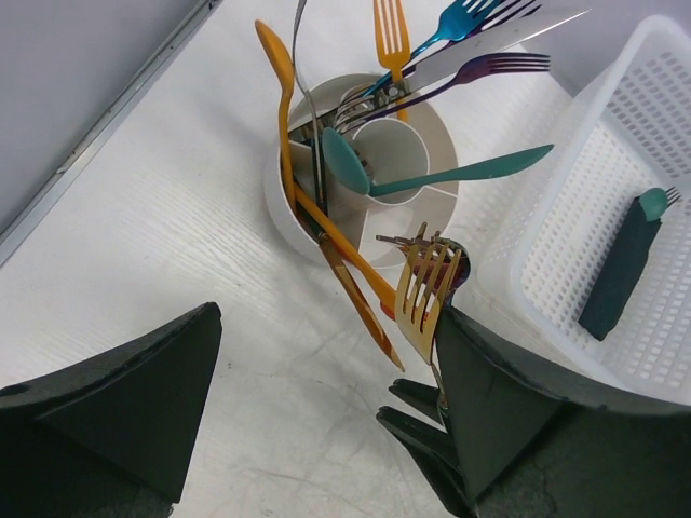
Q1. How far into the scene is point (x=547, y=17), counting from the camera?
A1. 0.269 m from the camera.

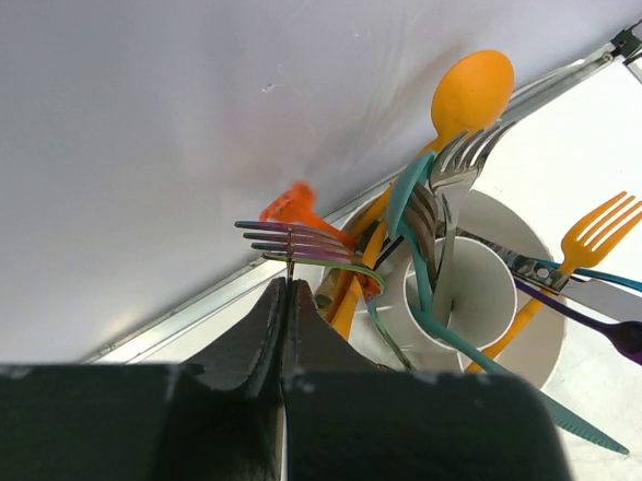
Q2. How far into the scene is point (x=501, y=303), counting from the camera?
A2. 0.239 m from the camera.

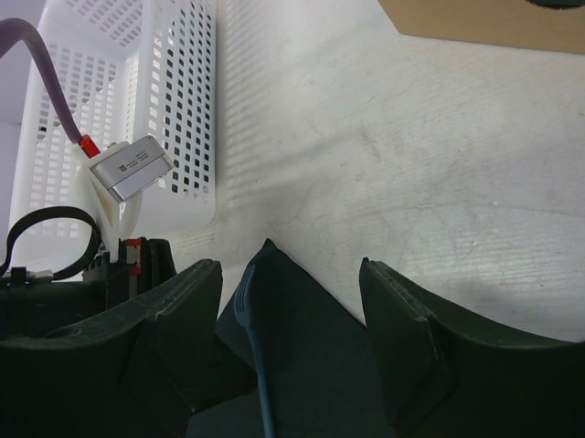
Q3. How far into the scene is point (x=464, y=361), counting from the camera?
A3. 0.062 m from the camera.

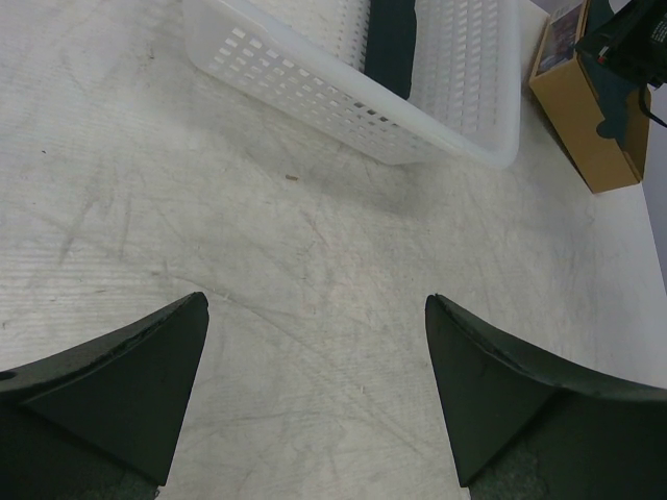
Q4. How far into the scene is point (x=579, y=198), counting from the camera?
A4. 0.576 m from the camera.

